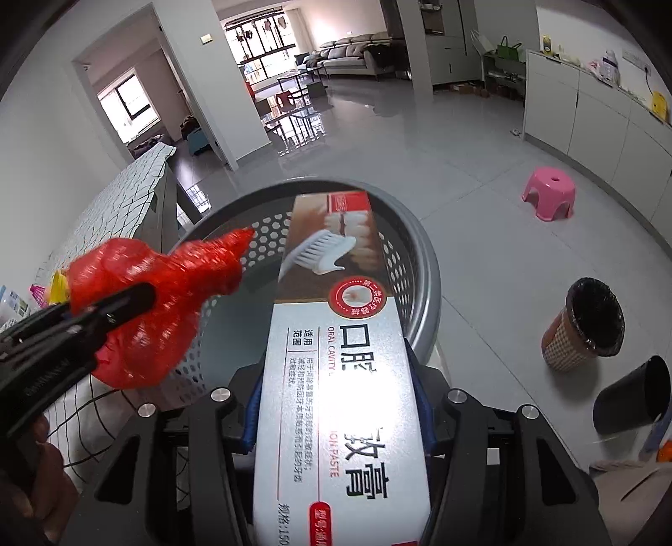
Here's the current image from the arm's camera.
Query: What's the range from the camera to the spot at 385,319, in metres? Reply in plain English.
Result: The spot at 385,319 appears at a camera distance of 0.096 metres.
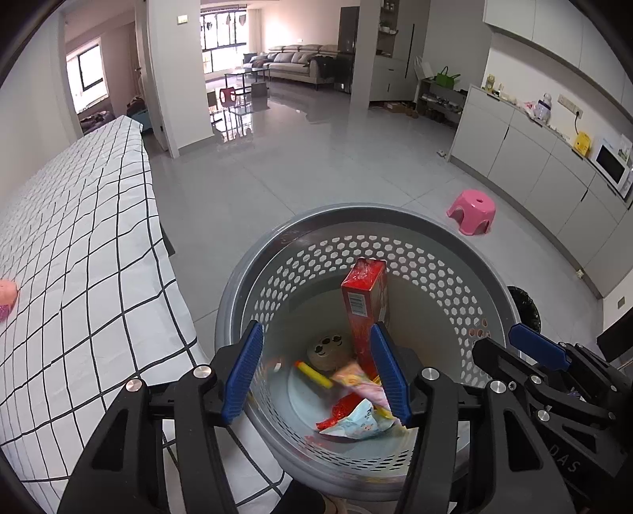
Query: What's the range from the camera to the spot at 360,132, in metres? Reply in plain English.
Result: The spot at 360,132 appears at a camera distance of 2.196 metres.
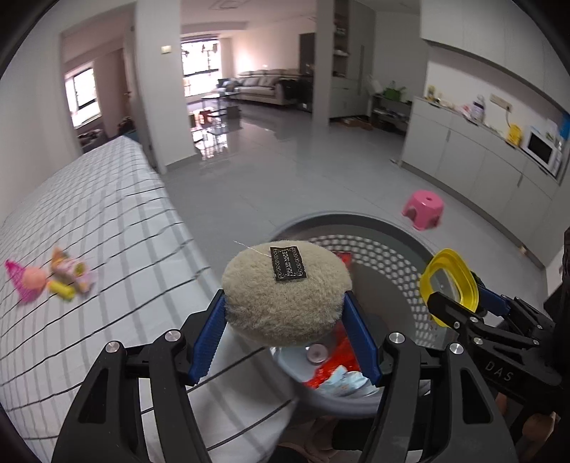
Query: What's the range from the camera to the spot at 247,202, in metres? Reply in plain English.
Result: The spot at 247,202 appears at a camera distance of 1.573 metres.
